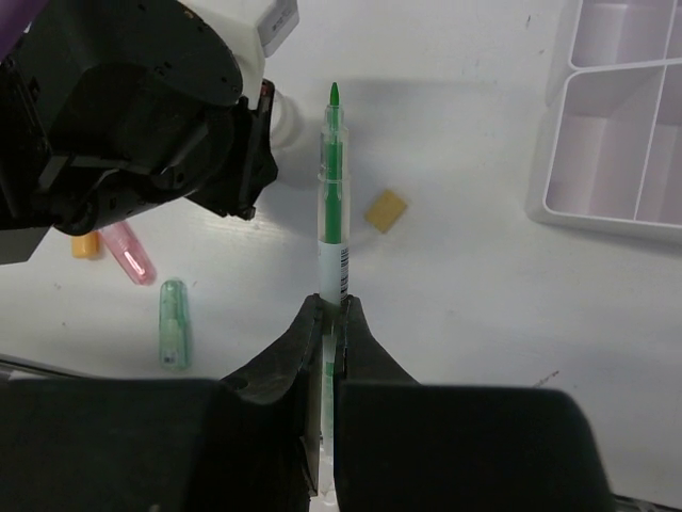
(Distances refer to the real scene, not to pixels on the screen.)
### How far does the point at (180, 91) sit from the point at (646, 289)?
13.6 in

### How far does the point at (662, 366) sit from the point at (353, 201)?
10.9 in

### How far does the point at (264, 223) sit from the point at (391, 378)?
12.9 in

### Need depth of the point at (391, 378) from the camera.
3.1 in

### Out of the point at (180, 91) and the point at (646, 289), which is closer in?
the point at (180, 91)

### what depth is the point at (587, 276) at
12.9 in

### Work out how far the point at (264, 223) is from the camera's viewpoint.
15.4 in

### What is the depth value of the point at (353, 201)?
14.7 in

